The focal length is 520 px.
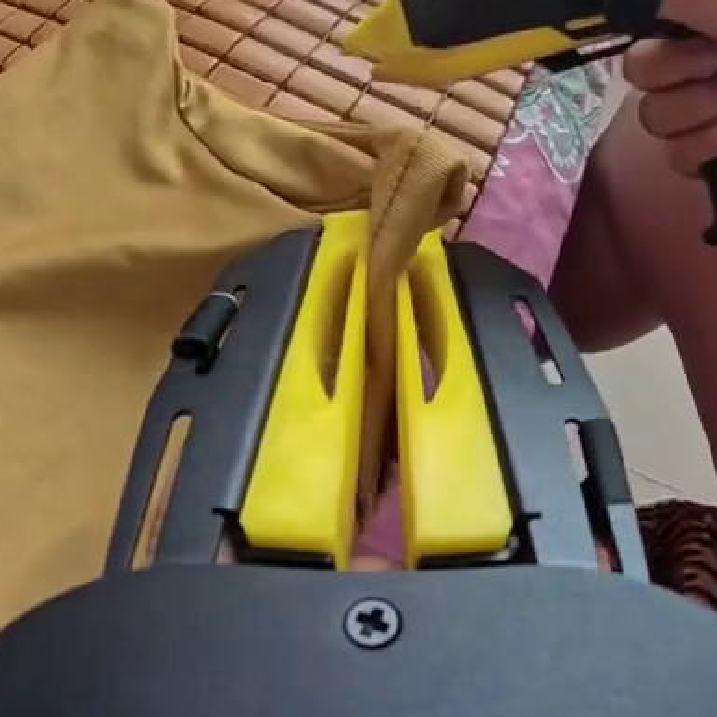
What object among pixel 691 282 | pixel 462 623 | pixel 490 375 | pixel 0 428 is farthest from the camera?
pixel 691 282

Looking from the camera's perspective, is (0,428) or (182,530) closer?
(182,530)

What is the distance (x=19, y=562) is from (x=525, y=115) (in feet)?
1.180

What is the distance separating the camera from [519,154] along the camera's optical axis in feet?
0.953

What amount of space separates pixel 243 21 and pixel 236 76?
5.1cm

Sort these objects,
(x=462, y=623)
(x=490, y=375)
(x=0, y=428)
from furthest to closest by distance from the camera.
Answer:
1. (x=0, y=428)
2. (x=490, y=375)
3. (x=462, y=623)

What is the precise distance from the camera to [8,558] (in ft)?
0.616

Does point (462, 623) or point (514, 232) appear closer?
point (462, 623)

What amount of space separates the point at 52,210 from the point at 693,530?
1.243ft

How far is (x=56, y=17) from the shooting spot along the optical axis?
0.262m

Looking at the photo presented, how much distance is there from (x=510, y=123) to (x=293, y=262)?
0.248m

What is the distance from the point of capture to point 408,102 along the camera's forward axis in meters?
0.279

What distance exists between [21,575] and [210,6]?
1.090 feet

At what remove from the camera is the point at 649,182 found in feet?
0.917

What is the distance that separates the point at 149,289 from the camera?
0.738ft

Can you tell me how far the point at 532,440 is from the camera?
0.248ft

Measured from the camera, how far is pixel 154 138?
231 mm

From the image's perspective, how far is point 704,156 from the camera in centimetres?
15.8

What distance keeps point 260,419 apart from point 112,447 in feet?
0.506

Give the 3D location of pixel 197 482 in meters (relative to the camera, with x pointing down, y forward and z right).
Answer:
(0.018, 0.072, -0.022)

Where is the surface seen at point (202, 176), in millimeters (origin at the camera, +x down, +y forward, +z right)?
(-82, 230, -75)

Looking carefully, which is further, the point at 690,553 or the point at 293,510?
the point at 690,553

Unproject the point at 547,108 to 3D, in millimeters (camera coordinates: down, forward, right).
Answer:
(-163, 306, 127)
